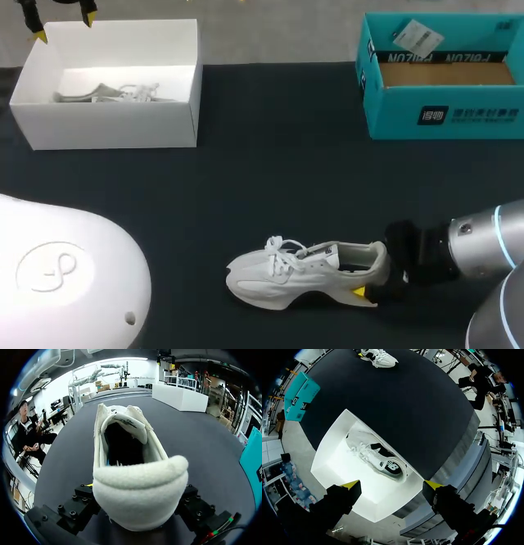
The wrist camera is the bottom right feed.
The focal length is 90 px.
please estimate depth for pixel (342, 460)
That's 378 millimetres.
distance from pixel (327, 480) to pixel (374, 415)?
372 millimetres
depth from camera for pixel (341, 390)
Close to 333 millimetres.
